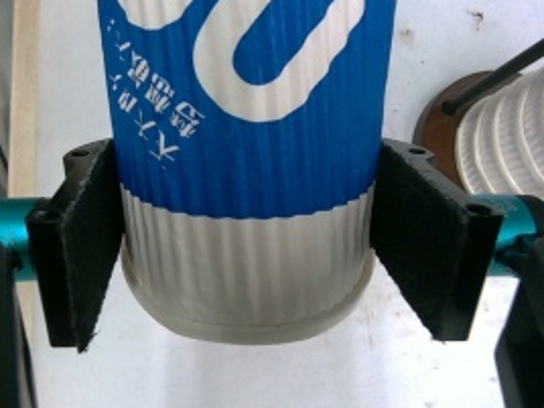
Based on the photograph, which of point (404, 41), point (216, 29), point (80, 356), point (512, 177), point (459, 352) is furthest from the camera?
point (404, 41)

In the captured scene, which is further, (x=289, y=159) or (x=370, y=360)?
(x=370, y=360)

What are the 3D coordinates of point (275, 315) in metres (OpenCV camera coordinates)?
(0.000, 0.021, 0.087)

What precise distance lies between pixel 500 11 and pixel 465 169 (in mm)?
119

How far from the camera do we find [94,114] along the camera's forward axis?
21.9 cm

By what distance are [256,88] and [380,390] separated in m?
0.204

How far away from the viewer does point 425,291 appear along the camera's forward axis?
0.278 feet

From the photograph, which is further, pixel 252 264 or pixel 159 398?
pixel 159 398

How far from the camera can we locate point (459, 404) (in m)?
0.240

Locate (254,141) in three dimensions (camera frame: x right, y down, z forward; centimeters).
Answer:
(-0.3, -1.0, 7.2)

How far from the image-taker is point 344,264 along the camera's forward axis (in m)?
0.093

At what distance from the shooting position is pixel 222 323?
0.086 m

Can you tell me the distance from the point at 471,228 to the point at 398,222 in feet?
0.063

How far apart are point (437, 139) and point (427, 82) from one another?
0.040 metres

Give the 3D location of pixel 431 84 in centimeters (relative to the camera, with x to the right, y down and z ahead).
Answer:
(9.1, -7.0, 26.9)

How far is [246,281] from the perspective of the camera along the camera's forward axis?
8.3cm

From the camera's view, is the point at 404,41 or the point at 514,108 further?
the point at 404,41

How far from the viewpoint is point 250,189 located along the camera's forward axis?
0.250 feet

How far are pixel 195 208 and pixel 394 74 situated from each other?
0.218m

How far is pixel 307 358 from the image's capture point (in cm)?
22.4

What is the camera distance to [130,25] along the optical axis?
67 millimetres

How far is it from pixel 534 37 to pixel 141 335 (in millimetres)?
291

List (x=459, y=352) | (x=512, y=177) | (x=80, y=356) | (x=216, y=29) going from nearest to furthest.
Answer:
(x=216, y=29)
(x=80, y=356)
(x=512, y=177)
(x=459, y=352)
